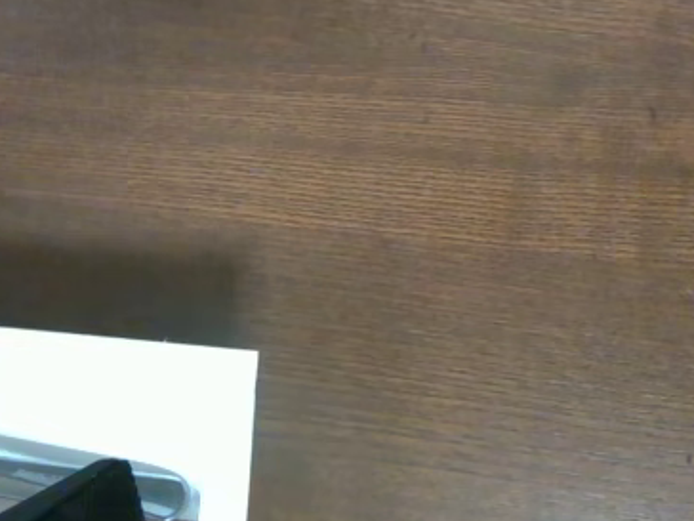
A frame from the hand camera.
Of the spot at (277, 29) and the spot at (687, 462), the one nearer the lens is the spot at (687, 462).
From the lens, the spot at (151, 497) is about 29 centimetres away.
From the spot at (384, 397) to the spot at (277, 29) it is 19 centimetres.
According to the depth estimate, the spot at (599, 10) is 28 centimetres from the camera.
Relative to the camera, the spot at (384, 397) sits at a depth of 28 centimetres.
